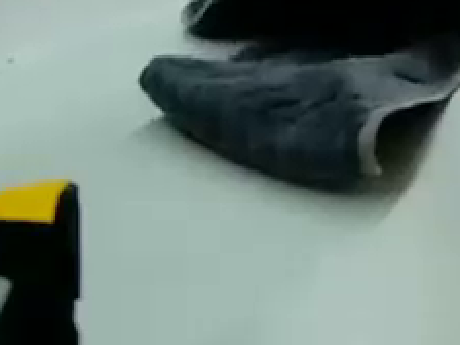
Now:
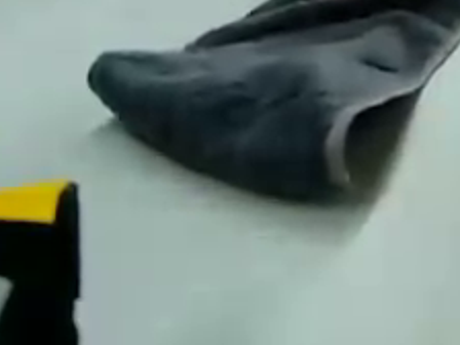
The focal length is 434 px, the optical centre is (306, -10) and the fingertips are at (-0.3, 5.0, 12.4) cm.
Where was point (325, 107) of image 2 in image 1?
[359, 108]
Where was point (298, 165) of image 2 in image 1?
[334, 157]
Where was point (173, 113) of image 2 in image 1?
[221, 112]
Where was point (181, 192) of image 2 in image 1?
[221, 185]
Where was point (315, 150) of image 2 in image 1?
[349, 145]
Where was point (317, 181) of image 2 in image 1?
[350, 172]
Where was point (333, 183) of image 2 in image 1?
[364, 174]
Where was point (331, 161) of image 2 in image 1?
[363, 154]
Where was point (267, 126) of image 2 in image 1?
[307, 124]
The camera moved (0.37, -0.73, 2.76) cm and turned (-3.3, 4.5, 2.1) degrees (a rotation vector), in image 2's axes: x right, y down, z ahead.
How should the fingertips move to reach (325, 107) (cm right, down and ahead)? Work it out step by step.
Same point in image 1: (359, 108)
Lens distortion: small
With the camera's turn undone = (359, 108) rotated by (3.3, -4.5, -2.1) degrees = (328, 79)
Parallax in y = 79 - 107 = -28 px
Pixels from centre = 79 - (-10) = 89 px
Depth = (focal length · move down - pixels from centre · move ahead) / parallax = (434 · (-0.73) - 89 · 2.76) / (-28) = (-316.82 - 245.64) / (-28) = -562.46 / (-28) = 20.1 cm
Right of the camera ≈ 0.9 cm
Down from the camera ≈ 5.6 cm
Offset = (right, down, depth) - fingertips = (0.9, 5.6, 20.1) - (-0.3, 5.0, 12.4) = (1.2, 0.6, 7.7) cm
Between the fingers? no
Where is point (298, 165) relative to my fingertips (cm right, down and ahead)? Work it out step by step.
Same point in image 1: (334, 157)
Lens distortion: large, but it has little effect on this depth
With the camera's turn undone = (334, 157) rotated by (3.3, -4.5, -2.1) degrees = (305, 128)
Parallax in y = 128 - 165 = -37 px
Pixels from centre = 128 - (-10) = 138 px
Depth = (focal length · move down - pixels from centre · move ahead) / parallax = (434 · (-0.73) - 138 · 2.76) / (-37) = (-316.82 - 380.88) / (-37) = -697.7 / (-37) = 18.9 cm
Right of the camera ≈ -0.4 cm
Down from the camera ≈ 8.1 cm
Offset = (right, down, depth) - fingertips = (-0.4, 8.1, 18.9) - (-0.3, 5.0, 12.4) = (-0.1, 3.1, 6.5) cm
Between the fingers? no
